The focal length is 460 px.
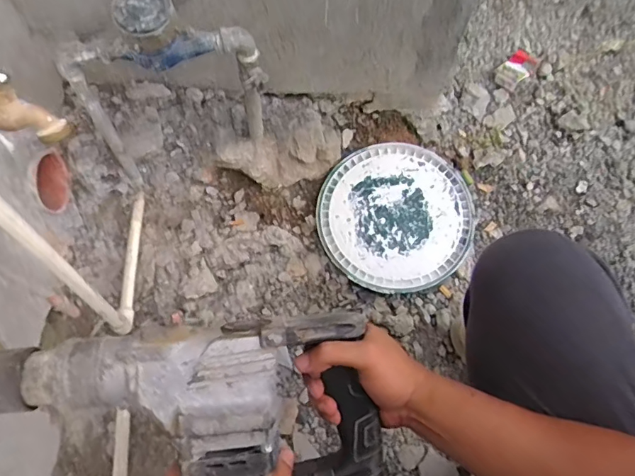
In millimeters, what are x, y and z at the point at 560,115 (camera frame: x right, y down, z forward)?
(516, -261, 978)

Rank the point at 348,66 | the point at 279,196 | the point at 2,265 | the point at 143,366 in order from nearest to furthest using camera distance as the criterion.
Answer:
the point at 143,366
the point at 2,265
the point at 348,66
the point at 279,196

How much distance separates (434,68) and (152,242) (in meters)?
0.626

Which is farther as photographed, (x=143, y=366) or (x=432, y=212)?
(x=432, y=212)

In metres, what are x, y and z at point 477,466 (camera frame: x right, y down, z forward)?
(0.132, 0.189, 0.381)

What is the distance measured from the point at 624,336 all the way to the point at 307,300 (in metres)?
0.565

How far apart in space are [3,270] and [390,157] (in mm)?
685

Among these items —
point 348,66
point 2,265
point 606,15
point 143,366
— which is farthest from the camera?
point 606,15

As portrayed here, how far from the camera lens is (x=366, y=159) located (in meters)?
0.935

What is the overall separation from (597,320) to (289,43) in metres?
0.617

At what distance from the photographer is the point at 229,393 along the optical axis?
1.282 feet

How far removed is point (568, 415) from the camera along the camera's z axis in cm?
37.6

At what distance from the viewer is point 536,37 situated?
1.073 m

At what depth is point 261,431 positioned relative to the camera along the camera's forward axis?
0.382 meters

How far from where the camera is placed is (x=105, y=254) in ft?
2.806

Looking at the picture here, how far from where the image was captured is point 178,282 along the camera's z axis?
882 mm

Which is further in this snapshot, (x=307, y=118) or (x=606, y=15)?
(x=606, y=15)

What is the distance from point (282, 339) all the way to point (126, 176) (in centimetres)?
61.4

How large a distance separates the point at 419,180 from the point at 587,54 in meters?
0.524

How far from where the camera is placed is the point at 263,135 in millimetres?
873

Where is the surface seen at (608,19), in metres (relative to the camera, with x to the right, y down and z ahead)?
(0.679, -0.511, 1.075)

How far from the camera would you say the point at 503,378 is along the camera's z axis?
16.04 inches

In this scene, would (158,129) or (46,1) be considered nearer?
(46,1)
